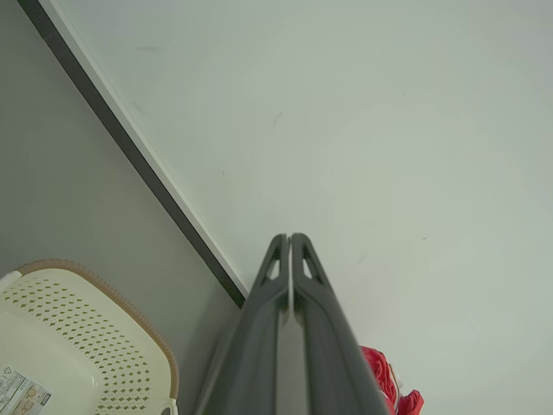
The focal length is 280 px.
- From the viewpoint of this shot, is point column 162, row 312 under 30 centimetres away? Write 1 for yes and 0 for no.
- 0
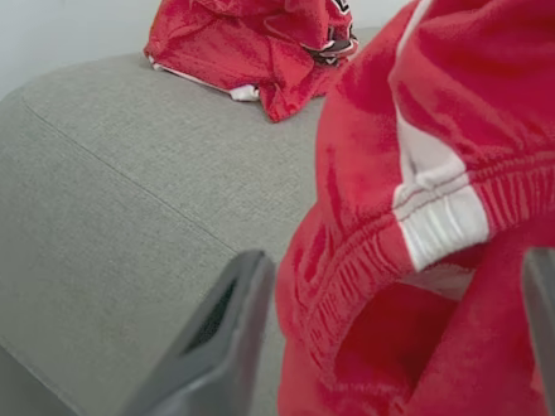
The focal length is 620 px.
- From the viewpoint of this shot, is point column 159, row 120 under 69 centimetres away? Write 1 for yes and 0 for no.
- 1
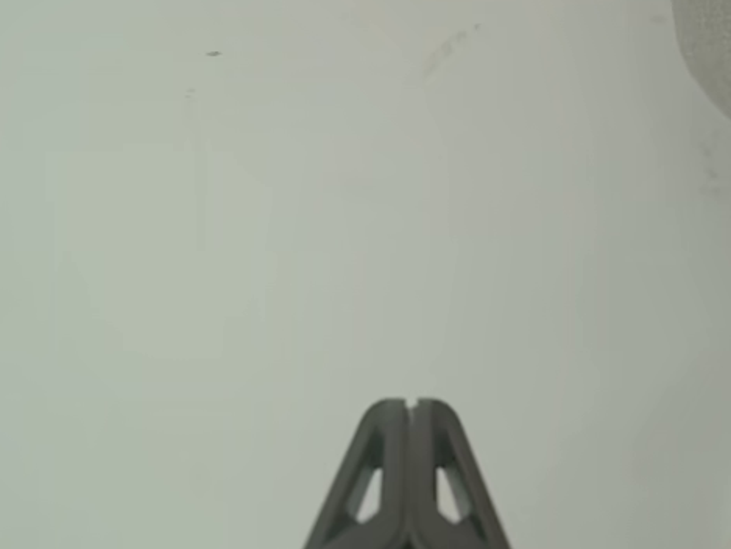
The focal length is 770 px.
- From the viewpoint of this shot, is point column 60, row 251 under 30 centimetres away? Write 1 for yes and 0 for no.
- 0
